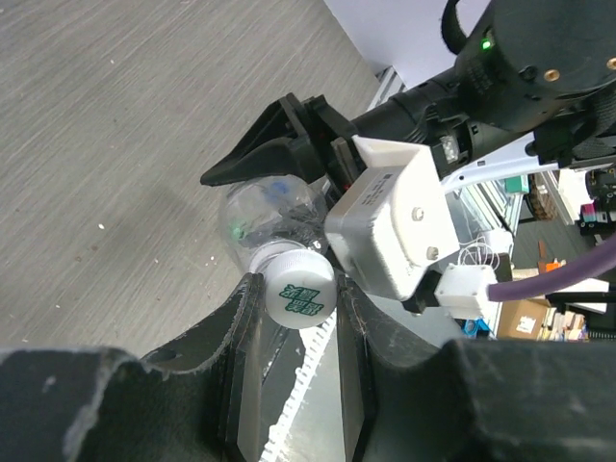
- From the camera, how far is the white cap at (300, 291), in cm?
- Maybe 13.8 centimetres.
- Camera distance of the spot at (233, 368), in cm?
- It's 6.9 centimetres away.
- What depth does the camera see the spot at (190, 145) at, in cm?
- Close to 43.4 centimetres.
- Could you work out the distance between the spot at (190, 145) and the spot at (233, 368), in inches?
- My estimate is 15.9 inches.
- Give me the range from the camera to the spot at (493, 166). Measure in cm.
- 43.9 centimetres from the camera.
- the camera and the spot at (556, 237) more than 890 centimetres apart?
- No
